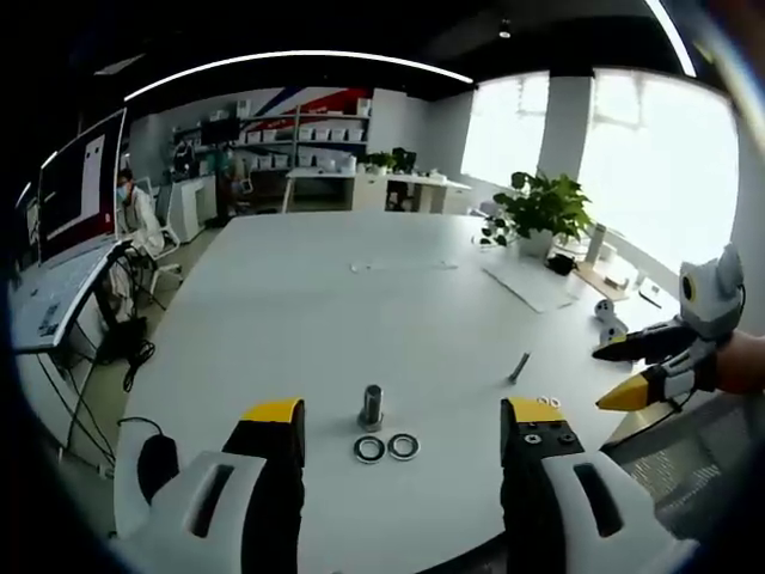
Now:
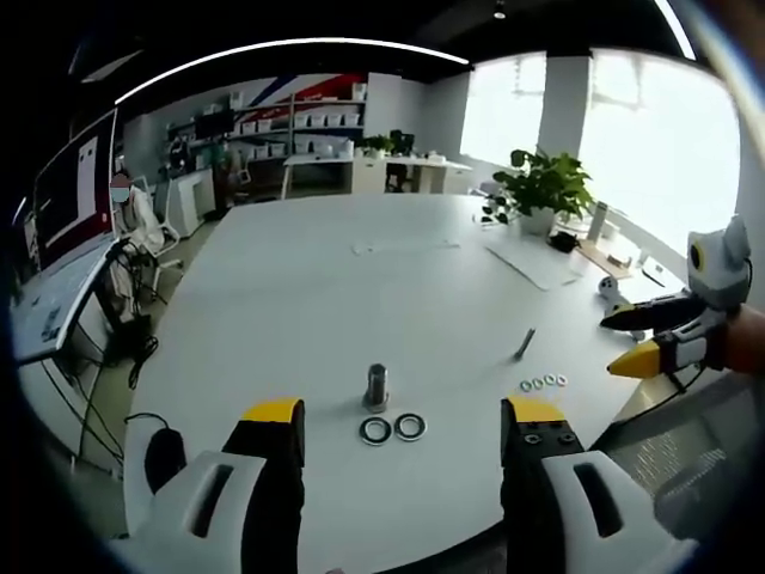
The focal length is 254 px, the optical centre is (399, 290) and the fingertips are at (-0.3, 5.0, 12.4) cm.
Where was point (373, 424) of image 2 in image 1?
[367, 443]
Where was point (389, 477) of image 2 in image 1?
[382, 494]
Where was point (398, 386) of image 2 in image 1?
[393, 407]
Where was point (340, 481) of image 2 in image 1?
[334, 496]
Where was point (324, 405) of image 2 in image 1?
[320, 421]
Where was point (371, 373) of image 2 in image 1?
[367, 393]
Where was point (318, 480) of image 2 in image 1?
[315, 493]
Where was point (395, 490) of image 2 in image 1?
[388, 507]
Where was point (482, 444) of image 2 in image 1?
[476, 461]
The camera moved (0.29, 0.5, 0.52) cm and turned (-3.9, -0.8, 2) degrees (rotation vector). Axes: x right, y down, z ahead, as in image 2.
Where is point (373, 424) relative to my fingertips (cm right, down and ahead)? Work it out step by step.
In image 1: (367, 443)
Lens distortion: too large to triangulate
Depth ≈ 25.9 cm
Right of the camera ≈ -2.9 cm
Down from the camera ≈ 15.2 cm
Offset = (right, down, depth) − fingertips = (-2.9, 15.2, 25.9) − (-0.3, 5.0, 12.4) = (-2.6, 10.2, 13.5) cm
Between the fingers? no
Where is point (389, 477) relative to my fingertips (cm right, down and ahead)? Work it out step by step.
In image 1: (382, 494)
Lens distortion: too large to triangulate
Depth ≈ 20.7 cm
Right of the camera ≈ -1.0 cm
Down from the camera ≈ 19.0 cm
Offset = (right, down, depth) − fingertips = (-1.0, 19.0, 20.7) − (-0.3, 5.0, 12.4) = (-0.7, 14.0, 8.3) cm
Between the fingers? no
